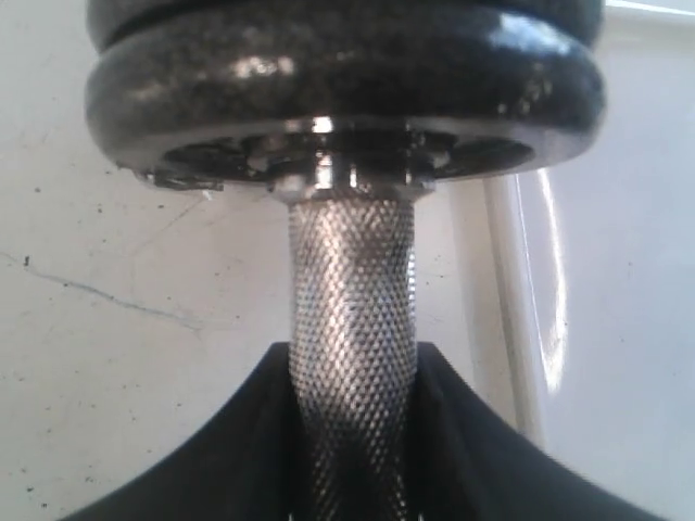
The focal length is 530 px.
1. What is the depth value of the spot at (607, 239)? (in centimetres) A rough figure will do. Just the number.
25
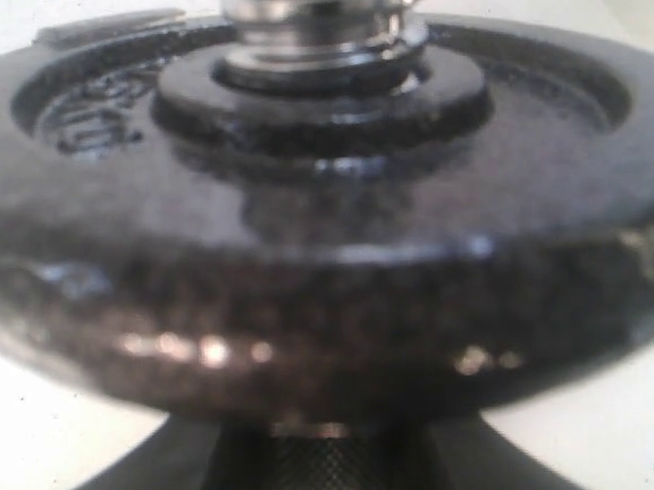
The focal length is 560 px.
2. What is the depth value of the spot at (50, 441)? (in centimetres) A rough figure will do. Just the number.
17
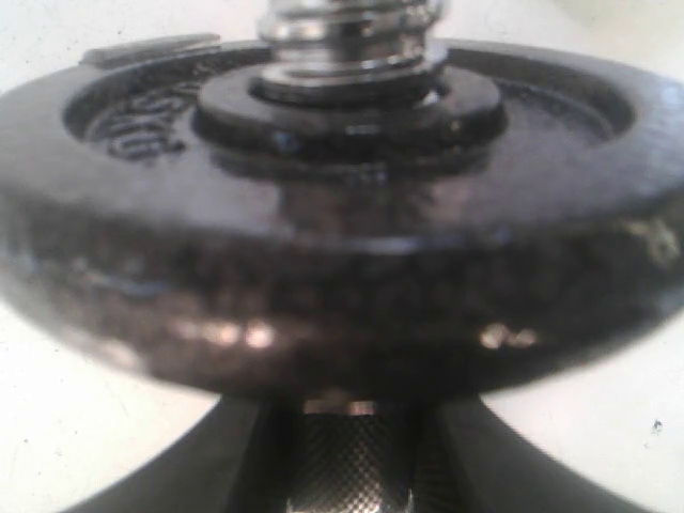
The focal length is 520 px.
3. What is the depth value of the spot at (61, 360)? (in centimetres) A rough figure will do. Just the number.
17
